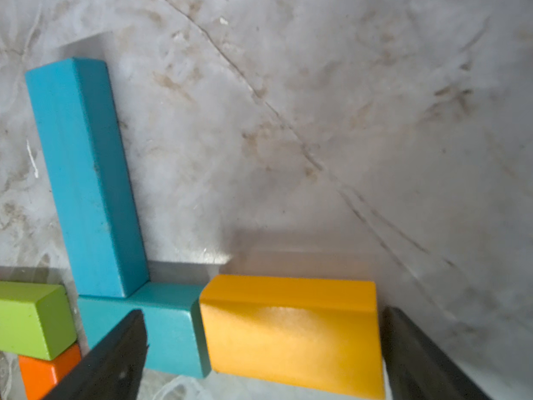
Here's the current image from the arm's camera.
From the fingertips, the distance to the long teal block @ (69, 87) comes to 4.2 inches.
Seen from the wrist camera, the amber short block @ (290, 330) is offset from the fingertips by 0.3 inches right.
